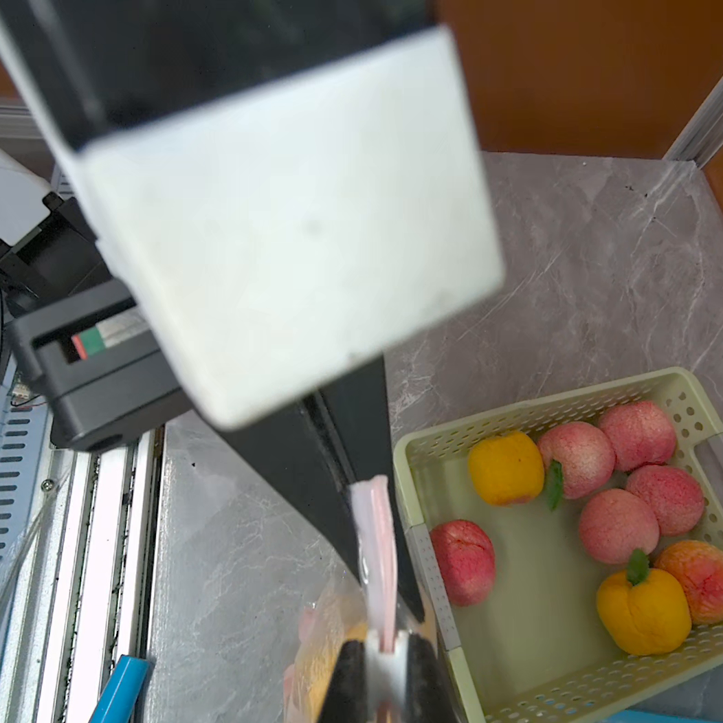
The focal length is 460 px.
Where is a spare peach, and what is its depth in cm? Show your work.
Location: (618, 524)
Edge pixels: (582, 542), (652, 509)
Span in the image = √((652 − 582)² + (542 − 509)²) = 77 px
Actual span ≈ 6.2 cm
Distance = focal length × actual span / span in the image = 460 × 6.2 / 77 = 37.0 cm
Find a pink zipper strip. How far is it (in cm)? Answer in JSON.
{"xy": [378, 522], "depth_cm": 10.7}
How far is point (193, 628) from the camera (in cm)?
36.8
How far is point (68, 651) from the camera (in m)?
0.355
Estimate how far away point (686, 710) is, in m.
0.393
